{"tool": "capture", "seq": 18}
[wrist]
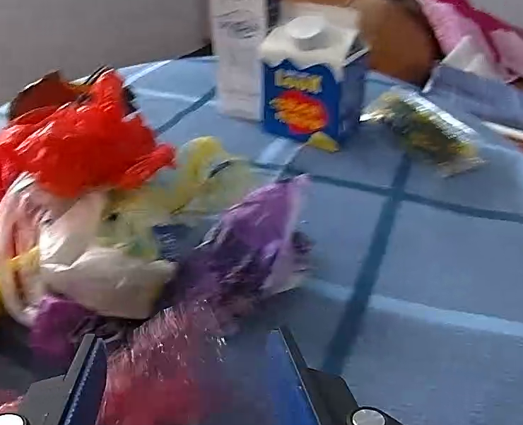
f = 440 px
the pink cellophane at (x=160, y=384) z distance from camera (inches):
5.6
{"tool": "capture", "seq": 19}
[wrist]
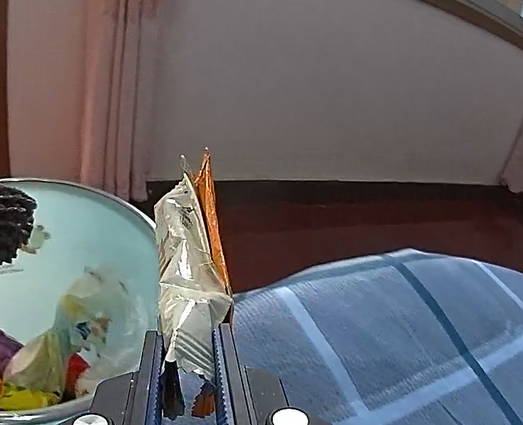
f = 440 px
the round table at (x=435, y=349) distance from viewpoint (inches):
10.3
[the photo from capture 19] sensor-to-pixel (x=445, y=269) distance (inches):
13.2
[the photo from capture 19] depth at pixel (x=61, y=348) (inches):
13.1
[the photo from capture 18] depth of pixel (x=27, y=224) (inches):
7.4
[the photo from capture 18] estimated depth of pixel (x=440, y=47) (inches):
48.3
